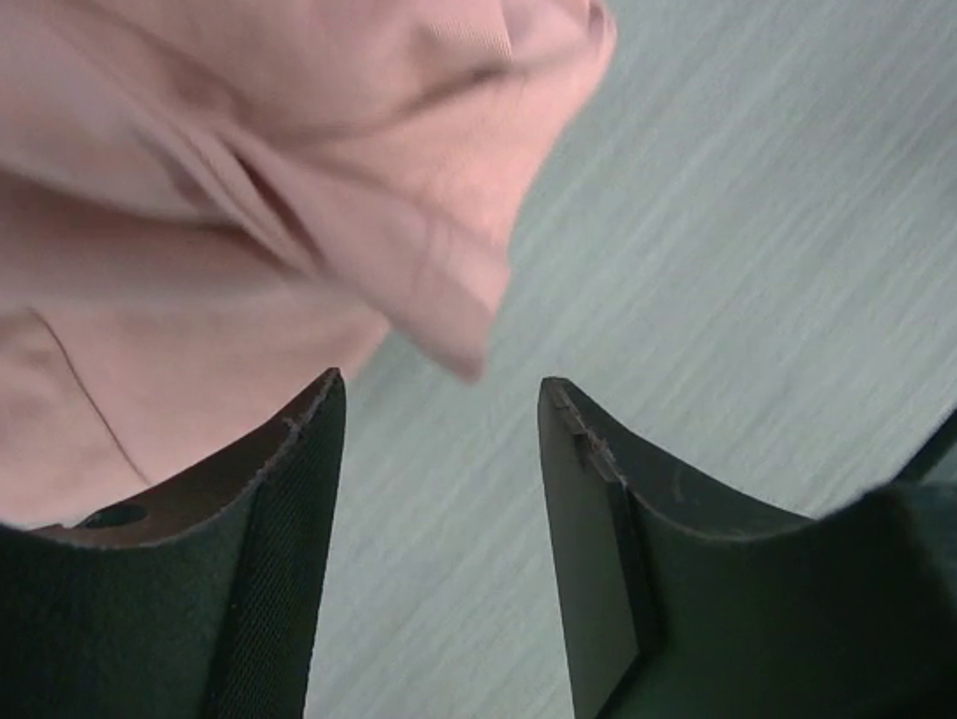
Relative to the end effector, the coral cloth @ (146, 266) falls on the left.
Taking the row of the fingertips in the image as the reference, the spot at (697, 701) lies below it.
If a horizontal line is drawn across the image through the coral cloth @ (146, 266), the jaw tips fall below it.
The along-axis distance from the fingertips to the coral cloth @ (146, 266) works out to 0.040 m.
